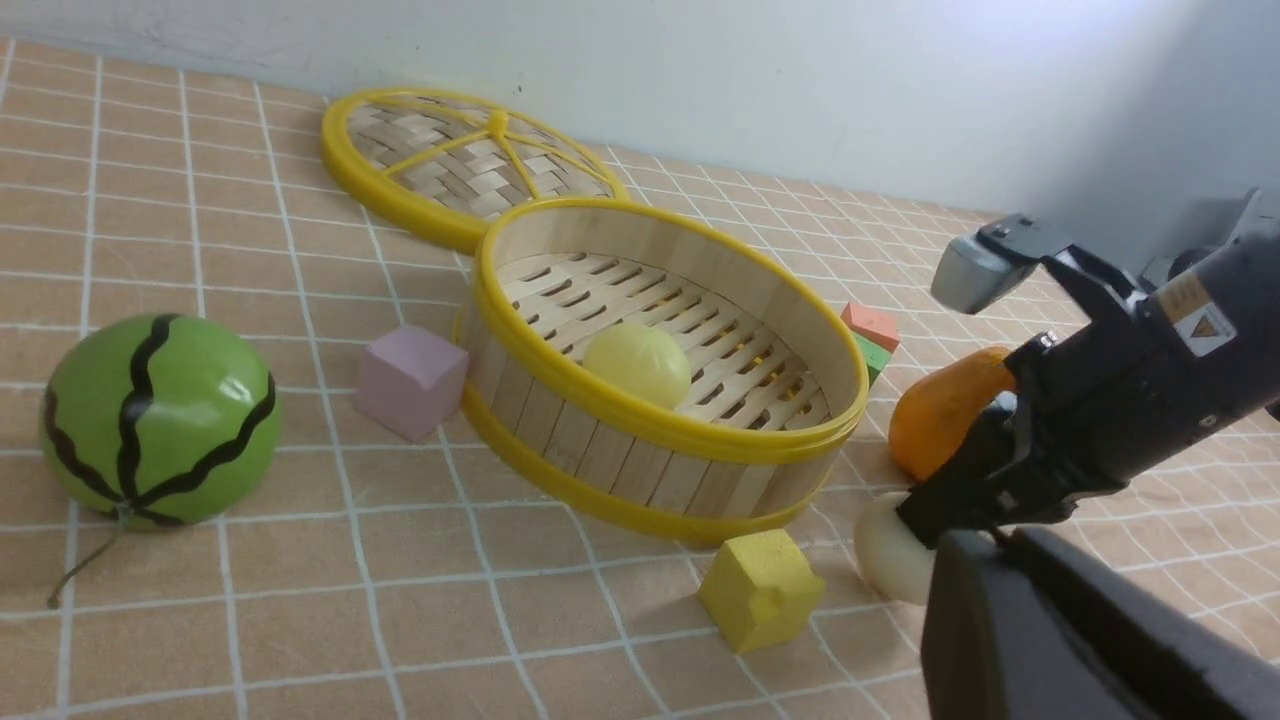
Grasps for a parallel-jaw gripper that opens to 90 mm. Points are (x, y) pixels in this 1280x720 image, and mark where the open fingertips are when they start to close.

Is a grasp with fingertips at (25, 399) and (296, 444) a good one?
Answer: Yes

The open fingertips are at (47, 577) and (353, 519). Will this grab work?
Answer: No

